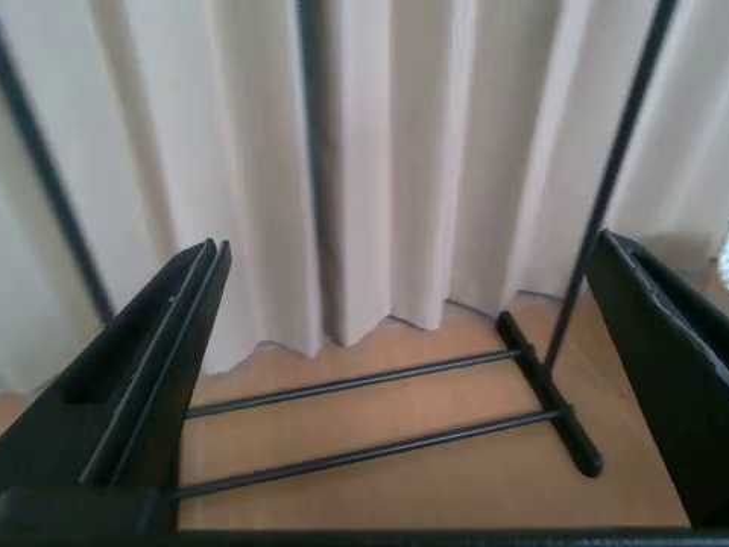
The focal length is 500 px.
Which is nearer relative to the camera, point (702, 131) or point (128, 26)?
point (128, 26)

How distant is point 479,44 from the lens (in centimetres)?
82.4

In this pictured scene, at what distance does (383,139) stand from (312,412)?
1.808 feet

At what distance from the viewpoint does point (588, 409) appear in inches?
39.38

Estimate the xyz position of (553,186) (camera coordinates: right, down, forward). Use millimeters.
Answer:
(402, -187, 1053)

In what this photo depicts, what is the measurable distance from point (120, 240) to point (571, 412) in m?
0.895

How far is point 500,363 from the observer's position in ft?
3.591

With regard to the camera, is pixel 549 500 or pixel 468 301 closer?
pixel 549 500

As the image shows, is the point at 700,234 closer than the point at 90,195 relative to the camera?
No

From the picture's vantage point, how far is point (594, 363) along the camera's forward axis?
109.1cm

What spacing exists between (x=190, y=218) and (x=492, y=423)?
67.8cm

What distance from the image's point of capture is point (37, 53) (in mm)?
661

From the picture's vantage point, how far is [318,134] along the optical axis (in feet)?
2.636

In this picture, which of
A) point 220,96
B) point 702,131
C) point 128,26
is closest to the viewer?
point 128,26

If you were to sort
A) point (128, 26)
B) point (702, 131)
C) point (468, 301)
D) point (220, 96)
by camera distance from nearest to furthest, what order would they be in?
point (128, 26) → point (220, 96) → point (702, 131) → point (468, 301)

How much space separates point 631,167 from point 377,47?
1.978 ft

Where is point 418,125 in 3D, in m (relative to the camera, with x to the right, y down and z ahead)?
(0.091, -0.251, 0.841)

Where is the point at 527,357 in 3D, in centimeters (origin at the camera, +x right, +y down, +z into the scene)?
(35.2, 18.2, 107.0)

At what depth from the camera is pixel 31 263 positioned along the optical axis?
89.1cm

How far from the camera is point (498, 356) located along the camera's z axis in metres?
1.093

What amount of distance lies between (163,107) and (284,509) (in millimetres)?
677

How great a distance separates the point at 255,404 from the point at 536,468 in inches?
21.92

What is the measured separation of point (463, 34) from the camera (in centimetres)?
75.7
